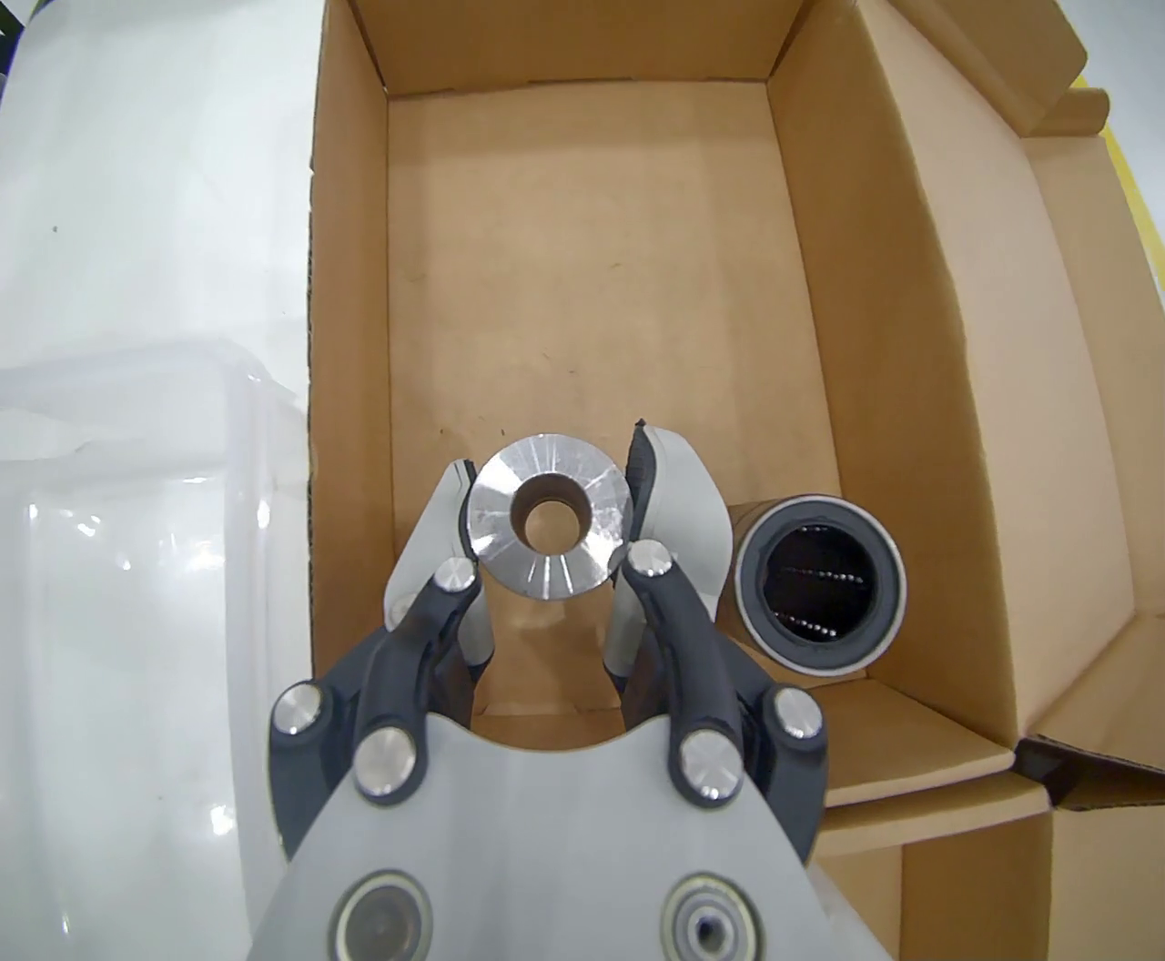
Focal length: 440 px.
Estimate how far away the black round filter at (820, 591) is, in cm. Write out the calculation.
Physical size ≈ 5.0 cm
Endpoints: (820, 495), (820, 674)
Size in the image = 674 − 495 = 179 px
Distance = focal length × physical size ÷ size in the image = 440 × 5.0 ÷ 179 = 12.3 cm
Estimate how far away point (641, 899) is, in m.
0.046
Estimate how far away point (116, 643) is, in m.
0.184
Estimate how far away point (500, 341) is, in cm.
20.0
